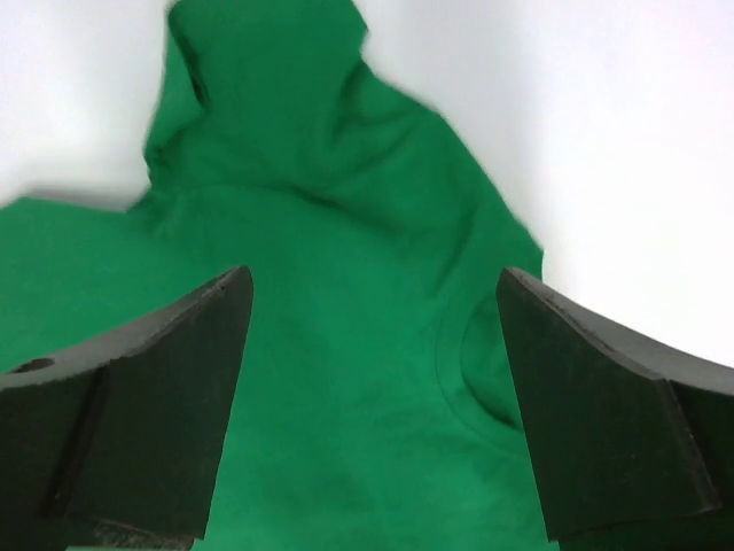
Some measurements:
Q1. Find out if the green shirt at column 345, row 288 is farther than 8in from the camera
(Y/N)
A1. Y

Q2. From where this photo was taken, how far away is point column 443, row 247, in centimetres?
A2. It's 32.3cm away.

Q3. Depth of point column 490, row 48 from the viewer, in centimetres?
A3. It's about 30.8cm away.

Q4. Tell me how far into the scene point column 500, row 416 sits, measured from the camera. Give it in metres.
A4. I'd estimate 0.346m.

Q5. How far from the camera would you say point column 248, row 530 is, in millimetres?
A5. Maybe 356mm.

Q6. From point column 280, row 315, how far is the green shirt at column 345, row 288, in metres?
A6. Just about 0.052m.

